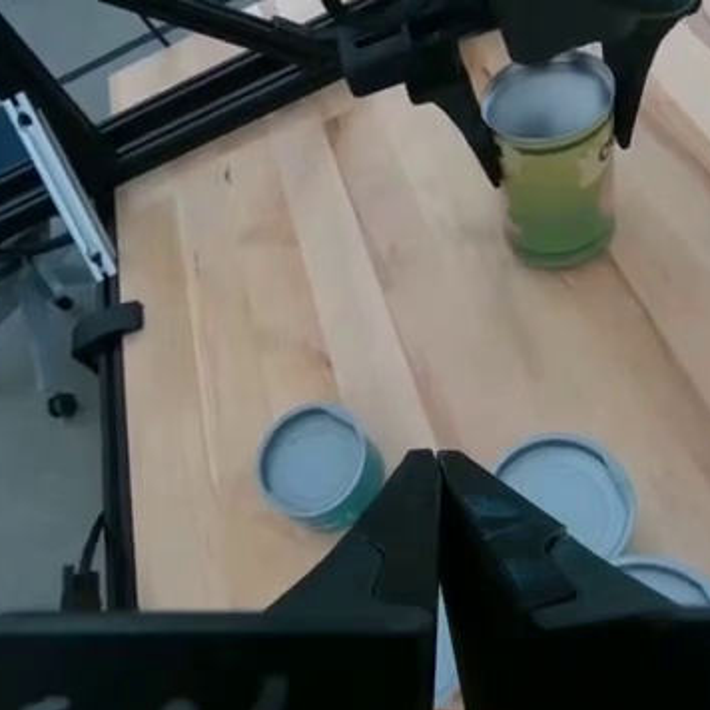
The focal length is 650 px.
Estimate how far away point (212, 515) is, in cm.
38.8
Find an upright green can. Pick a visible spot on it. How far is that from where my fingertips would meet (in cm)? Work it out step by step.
Where the fingertips would meet: at (445, 475), depth ≈ 10.9 cm
Upright green can: at (555, 164), depth ≈ 32.8 cm
Forward = object depth - fingertip depth = 32.8 - 10.9 = 21.9 cm
Right of the fingertips ≈ 7.8 cm
Down from the fingertips ≈ -12.0 cm
Total distance = √(forward² + right² + down²) = √(21.9² + 7.8² + (-12.0)²) = 26.2 cm
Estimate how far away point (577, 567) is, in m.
0.066
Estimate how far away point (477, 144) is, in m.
0.334
